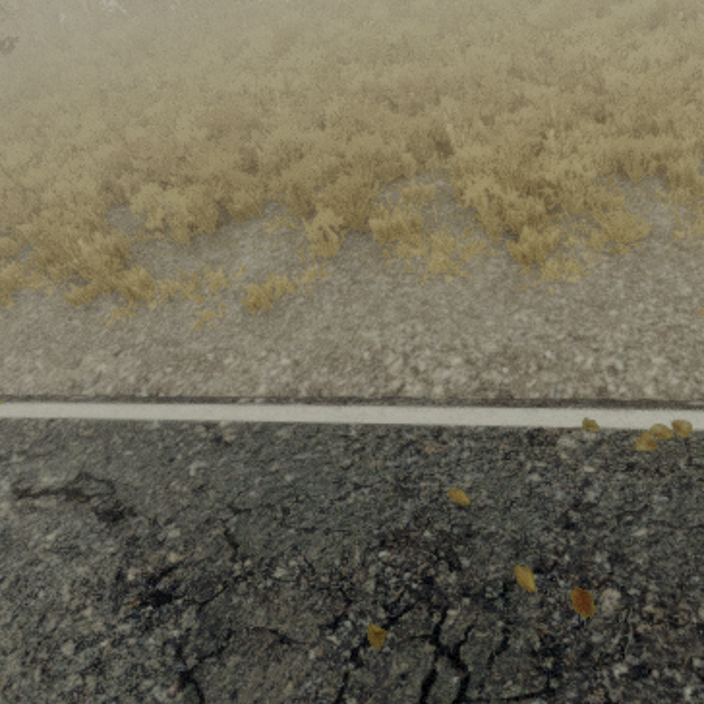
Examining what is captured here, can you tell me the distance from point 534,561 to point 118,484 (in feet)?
9.76

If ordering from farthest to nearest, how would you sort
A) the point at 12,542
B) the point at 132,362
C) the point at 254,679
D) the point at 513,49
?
the point at 513,49
the point at 132,362
the point at 12,542
the point at 254,679

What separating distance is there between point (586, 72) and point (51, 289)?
699 centimetres

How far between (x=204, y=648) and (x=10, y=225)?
23.7ft

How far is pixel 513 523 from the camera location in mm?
3634

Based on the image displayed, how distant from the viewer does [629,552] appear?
3.31m

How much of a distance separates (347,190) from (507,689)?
15.4ft

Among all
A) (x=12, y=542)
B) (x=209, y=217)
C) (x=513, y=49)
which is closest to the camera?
(x=12, y=542)

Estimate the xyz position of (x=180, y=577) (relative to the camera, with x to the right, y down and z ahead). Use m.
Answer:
(-1.01, 1.34, 4.03)

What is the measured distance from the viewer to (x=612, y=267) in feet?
16.9

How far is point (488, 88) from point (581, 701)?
7.19 meters

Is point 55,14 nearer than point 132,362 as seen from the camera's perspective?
No

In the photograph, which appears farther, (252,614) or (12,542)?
(12,542)

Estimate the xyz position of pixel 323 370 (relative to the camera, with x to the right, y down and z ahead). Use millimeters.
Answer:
(-206, 129, 5246)

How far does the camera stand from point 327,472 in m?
4.30

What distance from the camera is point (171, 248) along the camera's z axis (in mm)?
7421

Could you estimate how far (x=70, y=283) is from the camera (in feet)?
22.9

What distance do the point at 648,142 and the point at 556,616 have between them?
4.47m

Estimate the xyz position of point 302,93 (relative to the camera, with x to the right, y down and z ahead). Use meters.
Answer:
(-0.77, -4.23, 9.86)

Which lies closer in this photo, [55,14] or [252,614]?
[252,614]

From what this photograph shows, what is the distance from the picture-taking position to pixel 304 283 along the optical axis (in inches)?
245

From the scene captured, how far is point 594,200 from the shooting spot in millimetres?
5738

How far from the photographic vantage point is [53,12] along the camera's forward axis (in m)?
18.8
